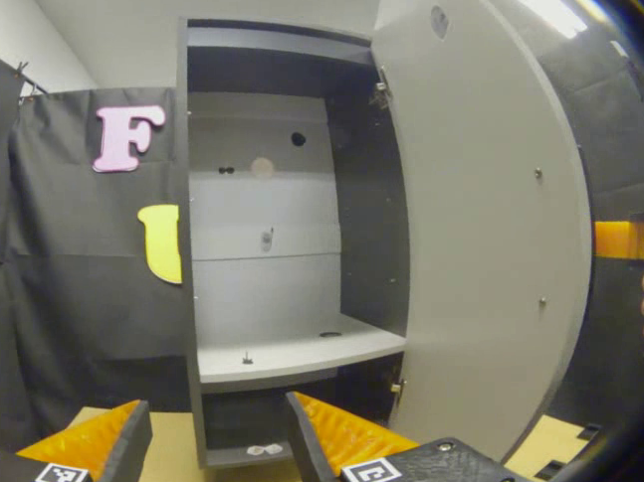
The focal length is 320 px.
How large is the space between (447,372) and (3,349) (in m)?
1.151

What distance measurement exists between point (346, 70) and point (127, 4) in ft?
6.208

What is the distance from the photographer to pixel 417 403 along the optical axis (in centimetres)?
47.8

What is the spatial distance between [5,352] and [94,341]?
317 mm

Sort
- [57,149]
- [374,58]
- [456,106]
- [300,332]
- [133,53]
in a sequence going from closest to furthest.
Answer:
1. [456,106]
2. [374,58]
3. [300,332]
4. [57,149]
5. [133,53]

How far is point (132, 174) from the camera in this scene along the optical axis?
3.197 ft

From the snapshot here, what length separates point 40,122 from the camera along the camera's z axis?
2.612 feet

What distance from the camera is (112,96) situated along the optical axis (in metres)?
0.979

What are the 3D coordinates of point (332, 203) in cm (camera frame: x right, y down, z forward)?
(3.0, -10.4, 78.9)

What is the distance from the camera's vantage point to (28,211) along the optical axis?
2.336 feet

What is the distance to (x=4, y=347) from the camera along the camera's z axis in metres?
0.553

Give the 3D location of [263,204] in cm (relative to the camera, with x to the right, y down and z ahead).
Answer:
(-13.2, -9.5, 71.1)

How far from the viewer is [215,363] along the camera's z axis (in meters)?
0.476

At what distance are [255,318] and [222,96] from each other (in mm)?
607

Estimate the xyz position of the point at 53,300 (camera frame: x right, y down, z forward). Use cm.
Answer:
(-82.7, 23.4, 72.6)

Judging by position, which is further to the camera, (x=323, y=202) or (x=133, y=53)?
(x=133, y=53)

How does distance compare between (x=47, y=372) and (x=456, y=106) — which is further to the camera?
(x=47, y=372)

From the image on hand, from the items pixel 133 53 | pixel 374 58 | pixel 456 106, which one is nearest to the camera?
pixel 456 106

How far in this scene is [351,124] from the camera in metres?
0.697

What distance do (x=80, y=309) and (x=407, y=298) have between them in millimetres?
938

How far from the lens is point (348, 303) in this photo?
0.760 meters

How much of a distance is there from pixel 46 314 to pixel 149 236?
483 mm
